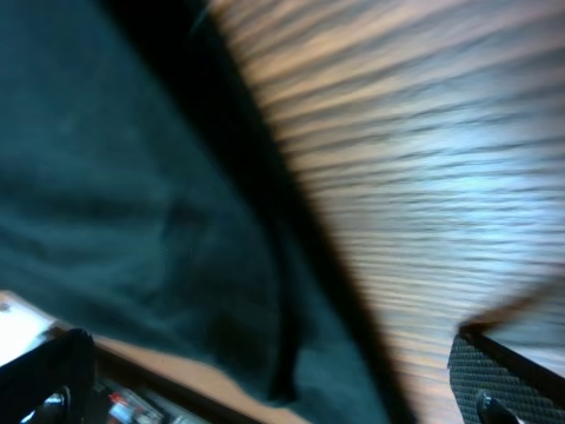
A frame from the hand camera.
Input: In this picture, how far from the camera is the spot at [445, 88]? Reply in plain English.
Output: I'd estimate 57 mm.
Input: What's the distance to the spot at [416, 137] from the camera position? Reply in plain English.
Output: About 65 mm from the camera.
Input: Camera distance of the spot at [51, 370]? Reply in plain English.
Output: Roughly 75 mm.
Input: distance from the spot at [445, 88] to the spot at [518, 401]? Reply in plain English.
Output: Straight line: 59 mm.
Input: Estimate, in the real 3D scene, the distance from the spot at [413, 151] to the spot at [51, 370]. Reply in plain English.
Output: About 82 mm apart.
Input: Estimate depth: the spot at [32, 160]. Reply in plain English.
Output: 135 mm, roughly.
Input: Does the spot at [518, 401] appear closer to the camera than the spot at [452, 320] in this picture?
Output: Yep
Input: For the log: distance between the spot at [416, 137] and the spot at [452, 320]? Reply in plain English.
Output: roughly 53 mm
